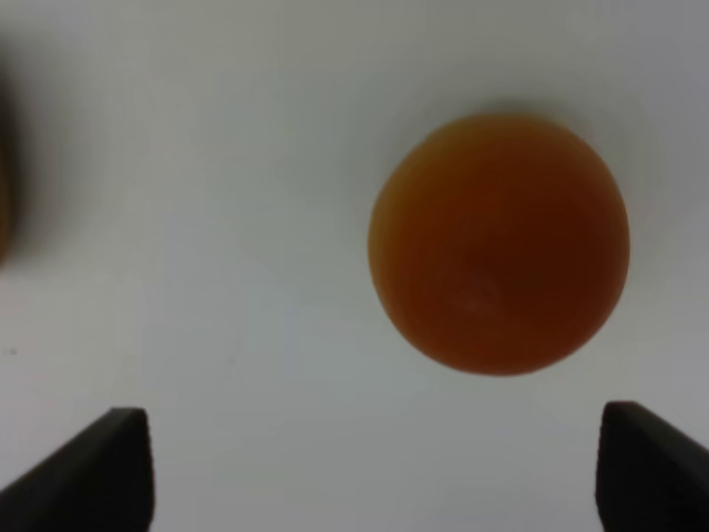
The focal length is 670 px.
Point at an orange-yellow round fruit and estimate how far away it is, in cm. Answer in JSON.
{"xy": [497, 243], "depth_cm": 16.3}
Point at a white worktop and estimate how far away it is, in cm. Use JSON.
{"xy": [222, 133], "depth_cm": 20.4}
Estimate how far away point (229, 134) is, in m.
0.20
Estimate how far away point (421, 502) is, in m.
0.24
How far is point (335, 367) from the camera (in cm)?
22.6
